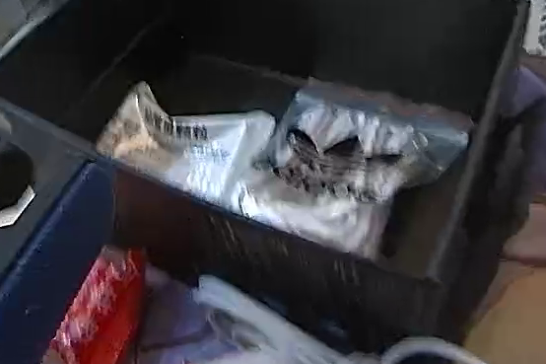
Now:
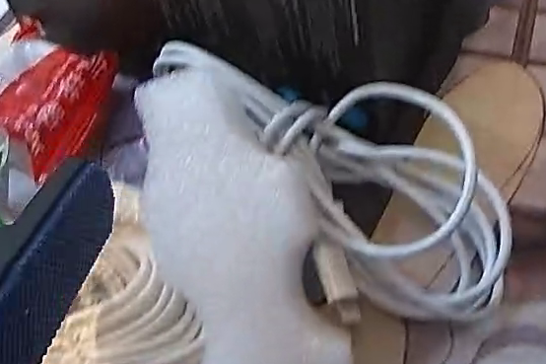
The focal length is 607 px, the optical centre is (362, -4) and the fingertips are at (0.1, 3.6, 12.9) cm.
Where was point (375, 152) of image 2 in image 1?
out of view
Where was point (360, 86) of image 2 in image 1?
[412, 337]
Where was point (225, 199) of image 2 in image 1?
out of view
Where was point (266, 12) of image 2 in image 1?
[319, 273]
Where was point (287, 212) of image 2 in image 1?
out of view
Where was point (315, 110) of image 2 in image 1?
[368, 363]
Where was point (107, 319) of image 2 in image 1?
out of view
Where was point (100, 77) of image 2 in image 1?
[130, 285]
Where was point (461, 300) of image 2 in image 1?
out of view
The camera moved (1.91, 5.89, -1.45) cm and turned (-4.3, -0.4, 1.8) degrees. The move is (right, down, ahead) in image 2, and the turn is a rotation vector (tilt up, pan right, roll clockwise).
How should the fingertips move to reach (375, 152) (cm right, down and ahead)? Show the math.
Match in image 1: out of view, so can't triangulate
Depth by eye ~ 16.6 cm
Right of the camera = (x - centre x) * depth / focal length = (375 - 362) * 16.6 / 607 = 0.4 cm
Down from the camera = (y - centre y) * depth / focal length = (152 - (-4)) * 16.6 / 607 = 4.3 cm
Offset = (right, down, depth) - fingertips = (0.4, 4.3, 16.6) - (0.1, 3.6, 12.9) = (0.3, 0.7, 3.7) cm
Between the fingers? no
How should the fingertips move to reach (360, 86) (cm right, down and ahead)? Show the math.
Match in image 1: (412, 337)
Lens distortion: too large to triangulate
Depth by eye ~ 17.5 cm
Right of the camera = (x - centre x) * depth / focal length = (360 - 362) * 17.5 / 607 = -0.1 cm
Down from the camera = (y - centre y) * depth / focal length = (86 - (-4)) * 17.5 / 607 = 2.6 cm
Offset = (right, down, depth) - fingertips = (-0.1, 2.6, 17.5) - (0.1, 3.6, 12.9) = (-0.2, -1.0, 4.6) cm
Between the fingers? no
